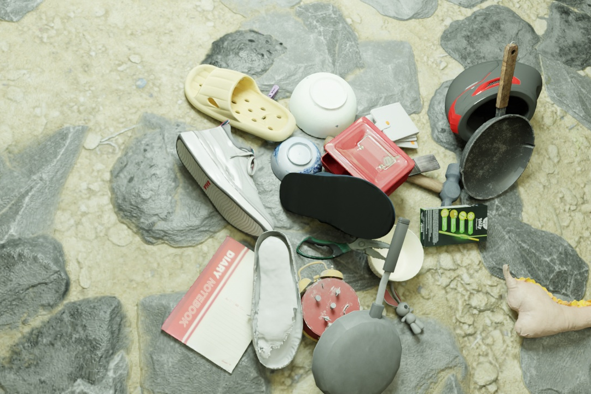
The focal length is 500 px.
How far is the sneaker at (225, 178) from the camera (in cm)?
99.2
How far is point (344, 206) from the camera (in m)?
0.945
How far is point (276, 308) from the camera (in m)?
0.882
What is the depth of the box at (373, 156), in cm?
103.5
